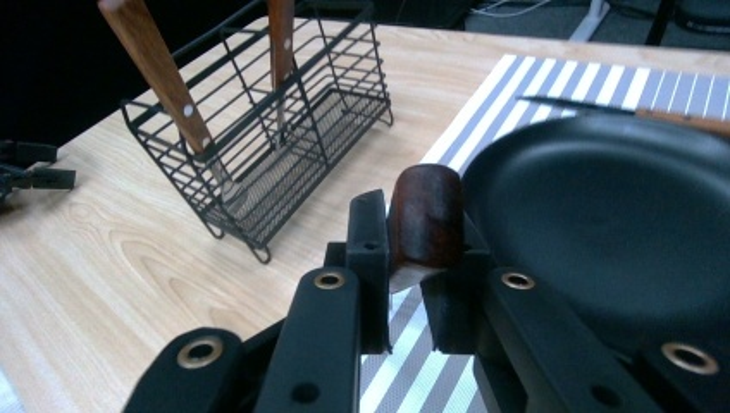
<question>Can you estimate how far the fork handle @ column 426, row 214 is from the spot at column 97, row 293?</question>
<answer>Roughly 0.368 metres.</answer>
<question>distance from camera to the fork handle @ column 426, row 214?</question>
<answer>Roughly 0.075 metres from the viewpoint.</answer>
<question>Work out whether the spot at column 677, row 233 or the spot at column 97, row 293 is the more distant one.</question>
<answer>It would be the spot at column 97, row 293.</answer>
